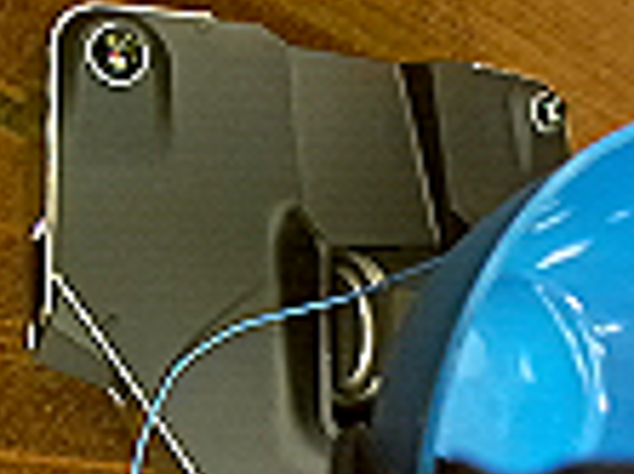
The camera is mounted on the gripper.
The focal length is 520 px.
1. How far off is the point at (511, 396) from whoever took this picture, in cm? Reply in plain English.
The range from the camera to the point at (511, 396) is 18.2 centimetres.
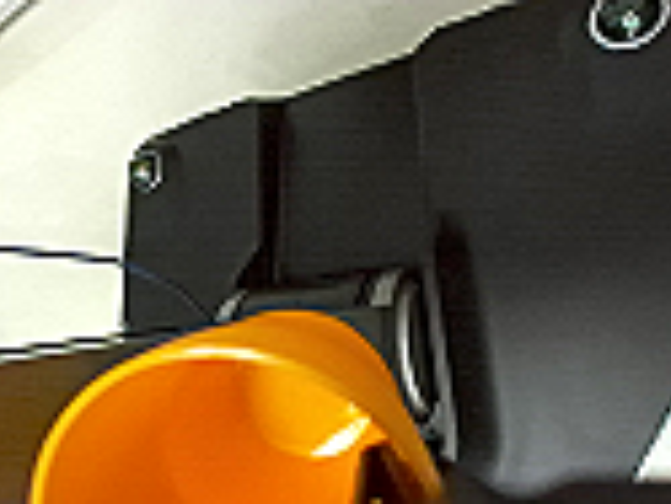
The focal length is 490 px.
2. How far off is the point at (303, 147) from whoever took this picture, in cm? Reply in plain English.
The range from the camera to the point at (303, 147) is 57.2 centimetres.
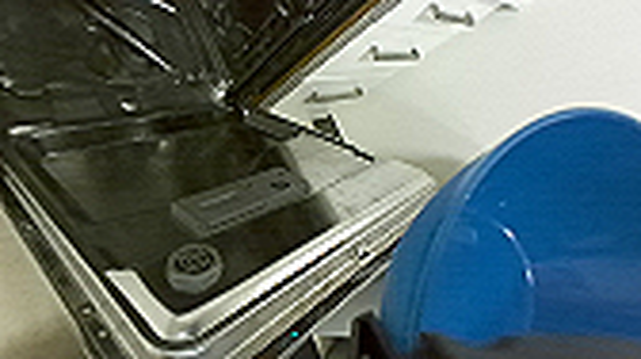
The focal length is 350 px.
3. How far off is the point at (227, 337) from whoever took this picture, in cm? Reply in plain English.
The range from the camera to the point at (227, 337) is 31.4 centimetres.
